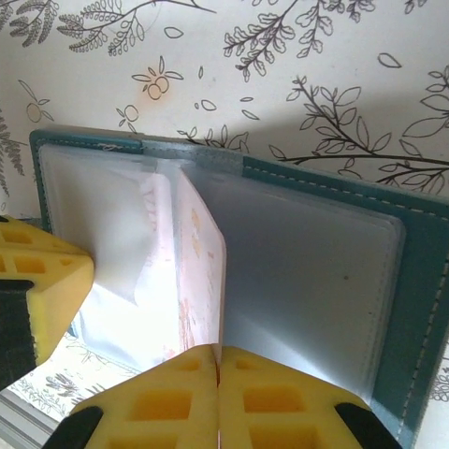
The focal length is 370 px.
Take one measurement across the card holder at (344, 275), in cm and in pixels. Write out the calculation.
Actual size: about 15.6 cm
Edge pixels: (42, 210), (446, 328)
Apparent size = sqrt((446 - 42)^2 + (328 - 210)^2) = 421 px
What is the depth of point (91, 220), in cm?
14.6
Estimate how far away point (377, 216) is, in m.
0.095
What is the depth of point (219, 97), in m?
0.109
